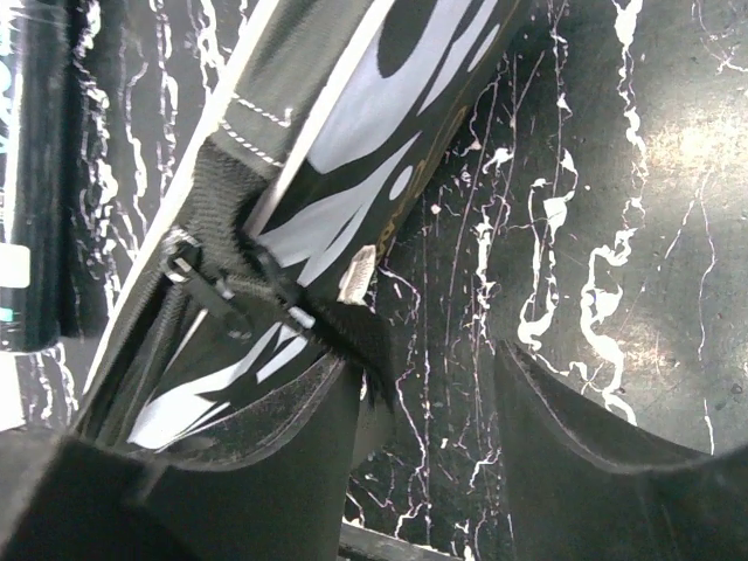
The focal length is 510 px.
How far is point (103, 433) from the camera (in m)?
0.184
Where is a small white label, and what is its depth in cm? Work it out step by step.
Position in the image: (4, 256)
Edges: (3, 287), (8, 244)
Apparent size = sqrt((8 - 3)^2 + (287 - 244)^2) = 43 px
Actual size: about 4.4 cm
Distance = focal length * actual size / apparent size = 510 * 4.4 / 43 = 52.2 cm
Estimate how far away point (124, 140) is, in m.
0.472
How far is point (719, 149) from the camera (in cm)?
26.0
